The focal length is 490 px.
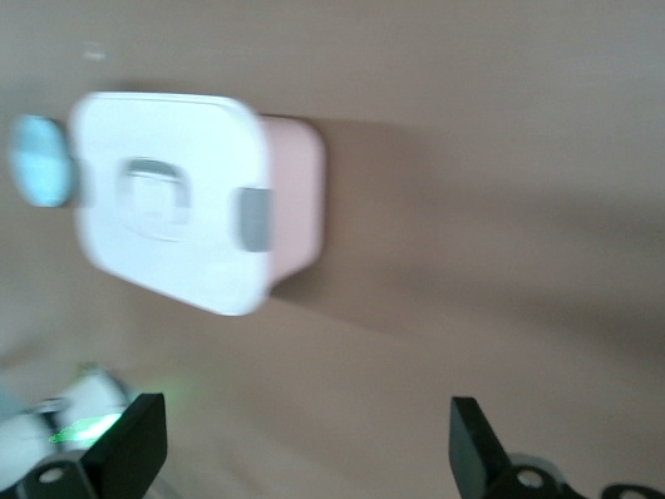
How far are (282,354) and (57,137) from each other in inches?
24.40

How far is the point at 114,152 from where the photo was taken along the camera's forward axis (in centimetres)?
60.2

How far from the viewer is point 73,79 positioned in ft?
2.91

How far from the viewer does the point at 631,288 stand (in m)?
0.45

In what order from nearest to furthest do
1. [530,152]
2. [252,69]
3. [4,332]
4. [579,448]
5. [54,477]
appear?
1. [54,477]
2. [530,152]
3. [579,448]
4. [252,69]
5. [4,332]

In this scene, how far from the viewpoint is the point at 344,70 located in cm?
56.7

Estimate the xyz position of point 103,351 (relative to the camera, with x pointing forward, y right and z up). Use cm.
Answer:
(102.9, -47.8, -21.3)

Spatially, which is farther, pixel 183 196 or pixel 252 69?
pixel 252 69

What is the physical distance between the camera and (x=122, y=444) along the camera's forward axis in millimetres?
124

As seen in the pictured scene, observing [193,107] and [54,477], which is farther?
[193,107]

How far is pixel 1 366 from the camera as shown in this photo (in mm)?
1365

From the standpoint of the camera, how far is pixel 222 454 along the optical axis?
864 millimetres

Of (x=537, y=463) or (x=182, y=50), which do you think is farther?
(x=182, y=50)

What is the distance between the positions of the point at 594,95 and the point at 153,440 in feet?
1.48

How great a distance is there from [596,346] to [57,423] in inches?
36.74

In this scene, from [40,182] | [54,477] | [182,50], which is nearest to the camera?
[54,477]

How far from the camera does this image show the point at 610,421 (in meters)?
0.48

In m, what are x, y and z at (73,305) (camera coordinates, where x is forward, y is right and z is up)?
(1.063, -0.560, -0.120)

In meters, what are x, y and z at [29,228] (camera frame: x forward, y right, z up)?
(1.104, -0.684, 0.047)

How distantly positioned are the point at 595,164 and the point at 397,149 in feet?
0.68

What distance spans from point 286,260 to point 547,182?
0.30 metres

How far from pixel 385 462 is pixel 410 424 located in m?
0.08

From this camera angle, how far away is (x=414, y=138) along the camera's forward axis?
0.54 meters
